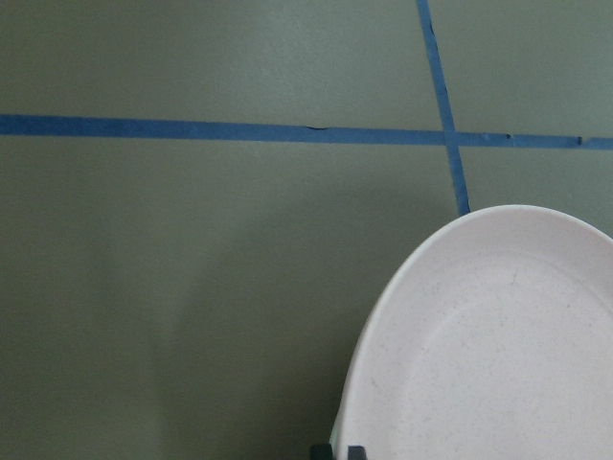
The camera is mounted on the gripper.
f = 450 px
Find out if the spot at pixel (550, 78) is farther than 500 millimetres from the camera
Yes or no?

No

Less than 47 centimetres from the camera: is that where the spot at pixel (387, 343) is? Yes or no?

Yes

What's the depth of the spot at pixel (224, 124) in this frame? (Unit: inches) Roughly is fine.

Close to 9 inches.

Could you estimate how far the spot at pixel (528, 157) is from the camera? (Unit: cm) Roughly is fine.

Maybe 32 centimetres.

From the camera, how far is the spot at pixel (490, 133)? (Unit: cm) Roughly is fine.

It's roughly 31 centimetres from the lens.

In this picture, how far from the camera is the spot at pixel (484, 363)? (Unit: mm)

Estimated at 213 millimetres.

